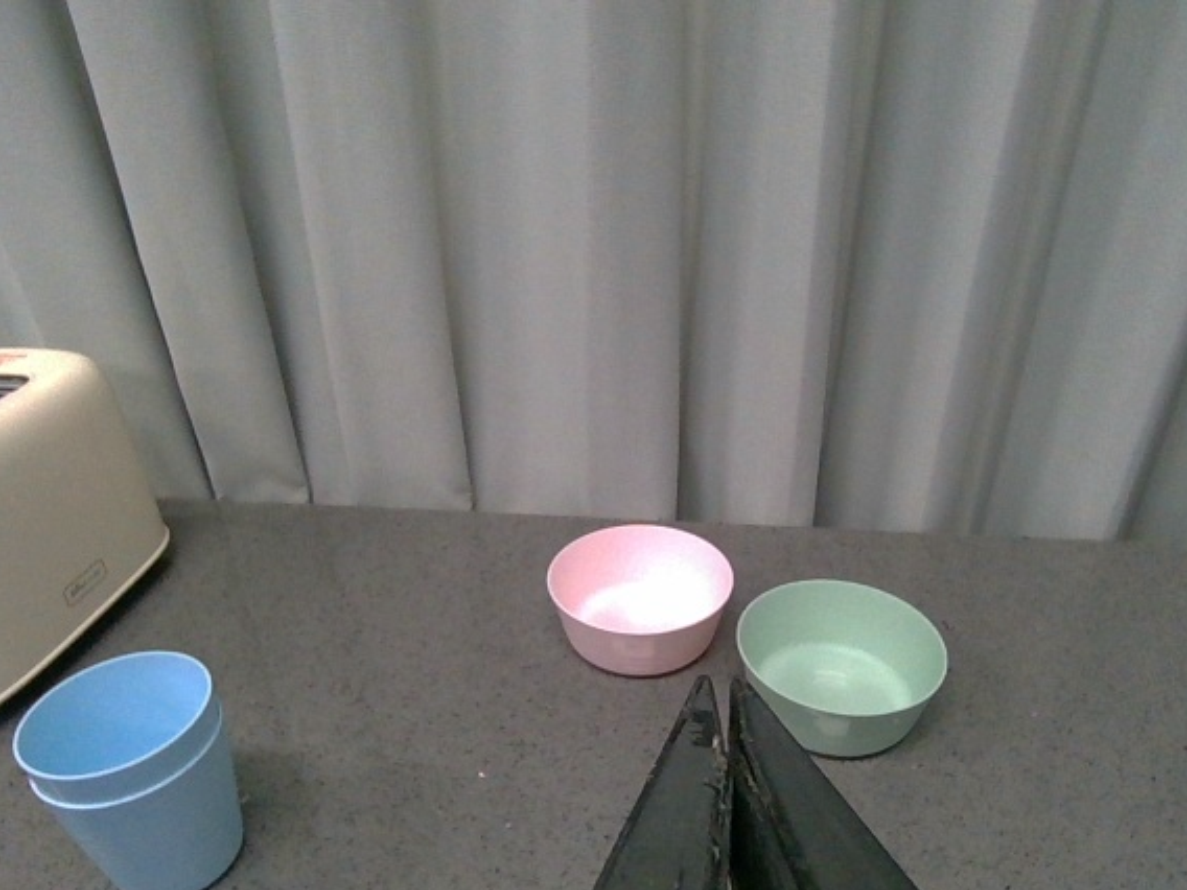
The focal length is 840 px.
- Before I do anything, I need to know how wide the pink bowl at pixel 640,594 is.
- approx. 0.115 metres
